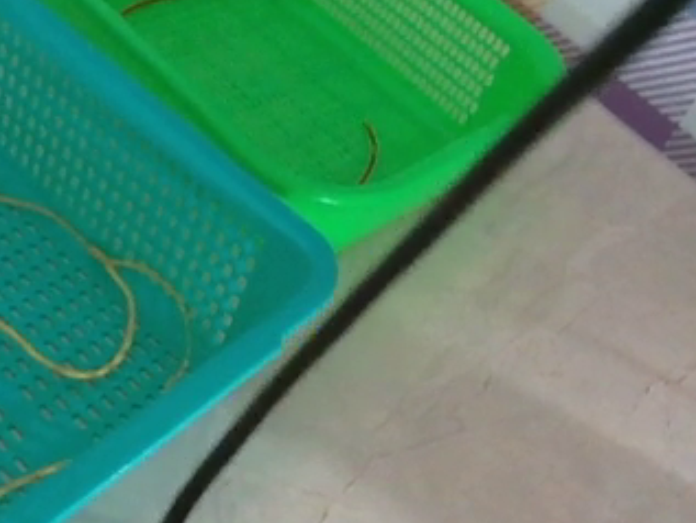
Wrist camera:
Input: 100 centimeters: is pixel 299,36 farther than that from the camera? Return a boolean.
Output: False
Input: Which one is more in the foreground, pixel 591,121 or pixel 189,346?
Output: Pixel 189,346.
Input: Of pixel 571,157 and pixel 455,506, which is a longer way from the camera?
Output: Pixel 571,157.
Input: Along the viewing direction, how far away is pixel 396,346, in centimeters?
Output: 53 centimeters.
